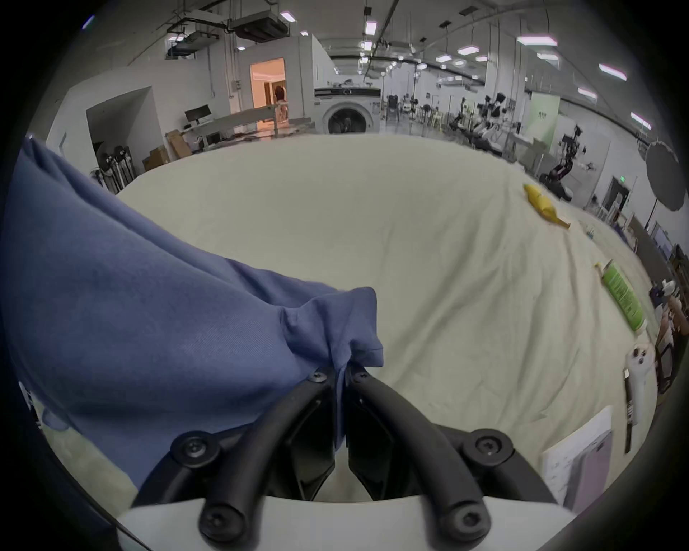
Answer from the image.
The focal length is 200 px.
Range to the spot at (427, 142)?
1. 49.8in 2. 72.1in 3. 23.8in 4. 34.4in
3
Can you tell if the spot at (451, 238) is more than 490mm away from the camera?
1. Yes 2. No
2
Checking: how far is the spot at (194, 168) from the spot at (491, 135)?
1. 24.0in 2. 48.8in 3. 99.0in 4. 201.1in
4
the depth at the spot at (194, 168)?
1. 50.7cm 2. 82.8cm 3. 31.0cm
1
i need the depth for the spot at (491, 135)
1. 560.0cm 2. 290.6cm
2
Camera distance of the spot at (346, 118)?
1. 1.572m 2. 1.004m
1
